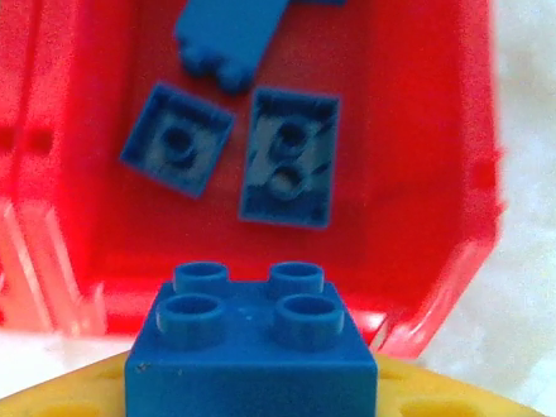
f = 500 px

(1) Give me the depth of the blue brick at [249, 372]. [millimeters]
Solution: Relative to the camera, the blue brick at [249, 372] sits at a depth of 54mm.
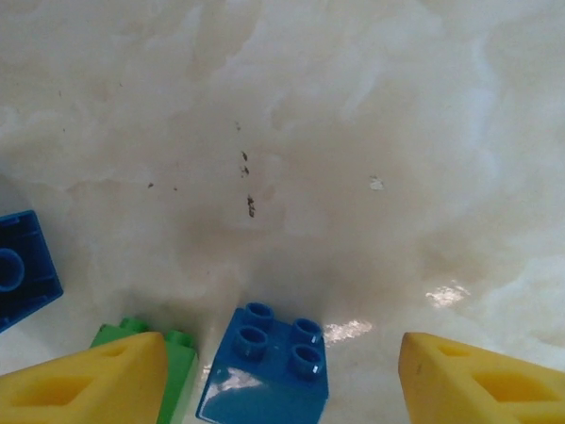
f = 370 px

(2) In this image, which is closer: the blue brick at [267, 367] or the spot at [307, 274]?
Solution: Between the blue brick at [267, 367] and the spot at [307, 274], the one closer to the camera is the blue brick at [267, 367].
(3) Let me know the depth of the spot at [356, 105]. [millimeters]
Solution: The spot at [356, 105] appears at a camera distance of 112mm.
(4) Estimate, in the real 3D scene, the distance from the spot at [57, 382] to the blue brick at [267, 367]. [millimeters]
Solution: The blue brick at [267, 367] lies at a distance from the spot at [57, 382] of about 51mm.
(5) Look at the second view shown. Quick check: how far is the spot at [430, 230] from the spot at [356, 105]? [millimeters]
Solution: From the spot at [430, 230] to the spot at [356, 105] it is 46mm.
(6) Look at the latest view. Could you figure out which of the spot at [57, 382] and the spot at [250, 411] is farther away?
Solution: Comparing how far the spot at [57, 382] and the spot at [250, 411] are from the camera, the farther is the spot at [250, 411].
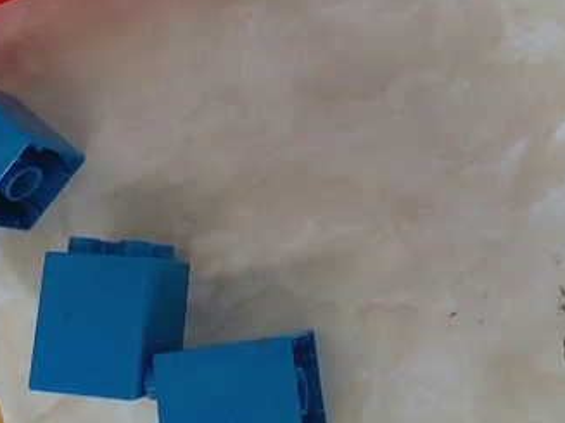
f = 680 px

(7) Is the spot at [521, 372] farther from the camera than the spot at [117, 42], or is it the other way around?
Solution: Ranking the spot at [521, 372] and the spot at [117, 42] by depth, the farther comes out as the spot at [117, 42].
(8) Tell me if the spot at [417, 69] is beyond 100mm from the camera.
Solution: Yep
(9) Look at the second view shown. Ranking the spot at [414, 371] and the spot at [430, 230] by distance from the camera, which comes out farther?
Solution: Comparing the spot at [430, 230] and the spot at [414, 371], the more distant object is the spot at [430, 230].
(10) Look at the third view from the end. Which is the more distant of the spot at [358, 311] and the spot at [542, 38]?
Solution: Between the spot at [358, 311] and the spot at [542, 38], the greater distance from the camera belongs to the spot at [542, 38].
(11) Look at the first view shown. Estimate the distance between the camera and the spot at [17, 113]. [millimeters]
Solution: The spot at [17, 113] appears at a camera distance of 117mm.
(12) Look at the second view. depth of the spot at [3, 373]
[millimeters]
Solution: From where the picture was taken, the spot at [3, 373] is about 137mm away.
